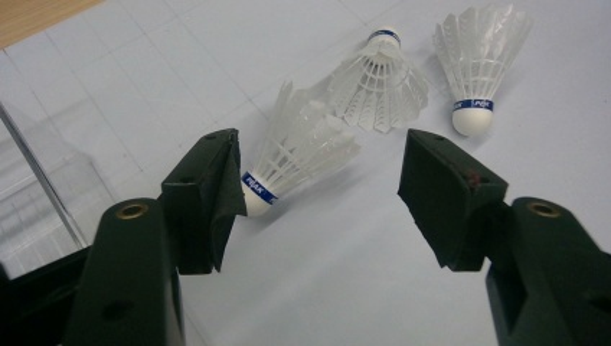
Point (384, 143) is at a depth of 0.228 meters.
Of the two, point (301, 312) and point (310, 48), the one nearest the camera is point (301, 312).
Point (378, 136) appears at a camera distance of 0.230 meters.
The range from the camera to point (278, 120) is 0.180 meters.
